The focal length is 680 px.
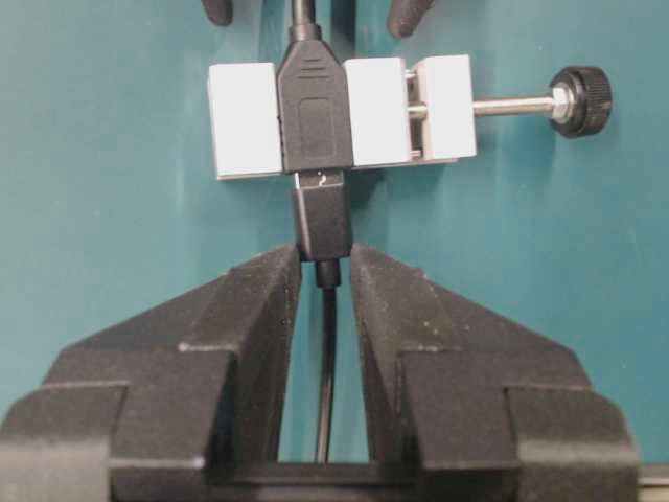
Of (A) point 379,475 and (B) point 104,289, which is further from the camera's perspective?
(B) point 104,289

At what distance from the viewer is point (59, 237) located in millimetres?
163

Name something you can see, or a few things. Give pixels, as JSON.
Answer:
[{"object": "USB cable", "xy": [325, 378]}]

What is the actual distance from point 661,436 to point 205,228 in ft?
0.461

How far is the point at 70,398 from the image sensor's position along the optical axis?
0.073 metres

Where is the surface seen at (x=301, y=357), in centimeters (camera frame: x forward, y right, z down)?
(17.9, -0.8, 2.5)

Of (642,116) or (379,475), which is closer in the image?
(379,475)

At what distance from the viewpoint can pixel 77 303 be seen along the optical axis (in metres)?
0.166

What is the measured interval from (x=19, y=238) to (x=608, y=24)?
6.22 inches

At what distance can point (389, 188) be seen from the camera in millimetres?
176

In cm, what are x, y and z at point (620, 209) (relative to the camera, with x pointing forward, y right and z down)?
(18.4, 7.8, -1.4)

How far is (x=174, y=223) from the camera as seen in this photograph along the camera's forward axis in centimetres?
16.7

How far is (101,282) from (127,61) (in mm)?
54

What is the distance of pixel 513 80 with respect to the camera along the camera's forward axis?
0.582 feet

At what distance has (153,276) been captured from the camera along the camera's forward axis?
0.168 metres

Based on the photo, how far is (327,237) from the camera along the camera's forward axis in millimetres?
164

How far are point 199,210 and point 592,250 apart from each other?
10.5 cm
